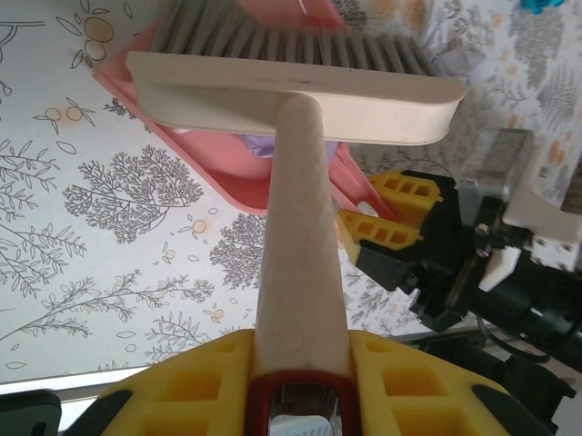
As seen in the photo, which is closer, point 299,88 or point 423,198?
point 299,88

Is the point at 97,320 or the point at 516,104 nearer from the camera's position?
the point at 97,320

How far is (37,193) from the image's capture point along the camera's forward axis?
0.585 feet

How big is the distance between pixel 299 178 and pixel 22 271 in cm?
16.5

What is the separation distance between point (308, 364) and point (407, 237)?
0.561ft

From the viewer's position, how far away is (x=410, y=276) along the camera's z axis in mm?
236

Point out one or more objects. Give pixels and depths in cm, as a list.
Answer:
- brush (296, 91): 15.1 cm

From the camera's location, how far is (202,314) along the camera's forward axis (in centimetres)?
25.7

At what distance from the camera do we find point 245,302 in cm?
27.6

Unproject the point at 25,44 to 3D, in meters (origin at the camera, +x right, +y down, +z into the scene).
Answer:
(-0.123, -0.080, 0.160)

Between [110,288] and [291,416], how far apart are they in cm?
17.7

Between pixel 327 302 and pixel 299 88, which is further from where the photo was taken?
pixel 299 88

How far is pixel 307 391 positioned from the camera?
0.075 metres

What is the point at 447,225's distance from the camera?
0.228 m

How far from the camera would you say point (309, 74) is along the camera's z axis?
0.156 m

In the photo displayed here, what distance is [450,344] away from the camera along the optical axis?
51.7 centimetres

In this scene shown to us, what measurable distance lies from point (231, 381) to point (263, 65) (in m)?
0.132

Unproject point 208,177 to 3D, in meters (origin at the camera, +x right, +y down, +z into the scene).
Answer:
(-0.052, -0.025, 0.214)
